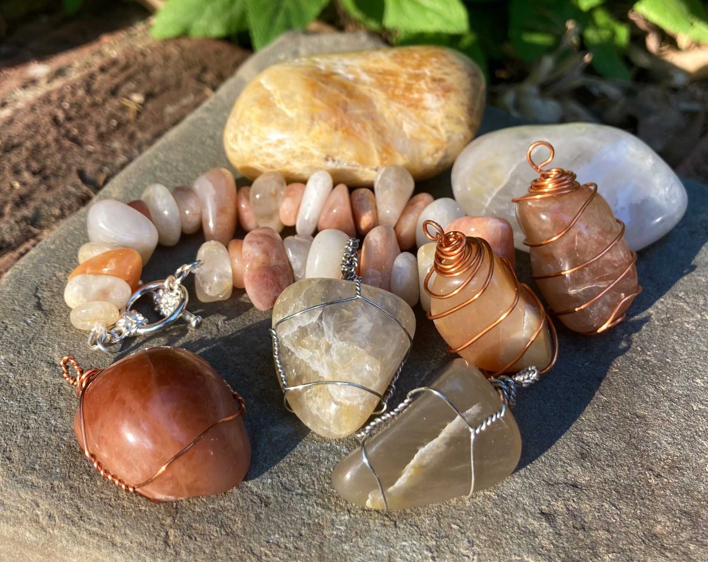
Okay, and how long is the tumbled quartzite stone @ <357, 114>?
2.5 inches
Do you know how wide the copper wire-wrapped peach stone @ <164, 425> is?
1.3 inches
Set the gripper width for the silver wire-wrapped white quartz pendant @ <437, 442>: how wide is it?
0.8 inches
Before I go further, how long is the large white translucent stone @ <583, 156>?
2.1 inches
How long is the silver wire-wrapped white quartz pendant @ <437, 442>?
1.7 inches
